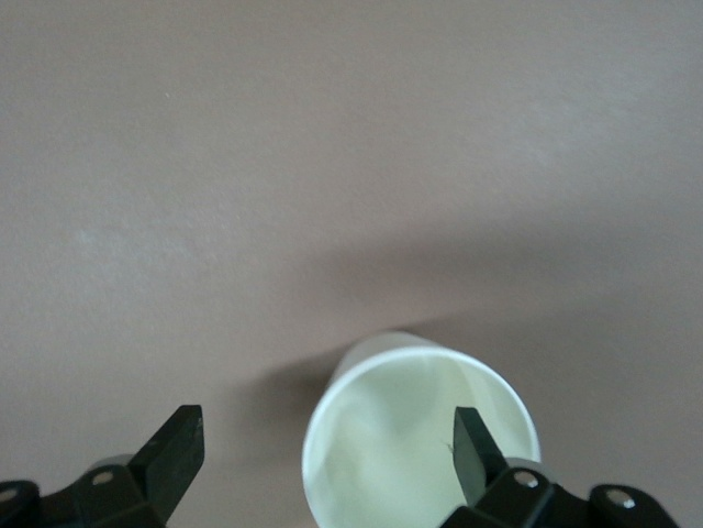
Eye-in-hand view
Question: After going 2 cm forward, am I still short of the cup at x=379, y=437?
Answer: yes

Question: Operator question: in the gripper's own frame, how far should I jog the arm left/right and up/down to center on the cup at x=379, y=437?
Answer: Shift 23 mm right and 26 mm down.

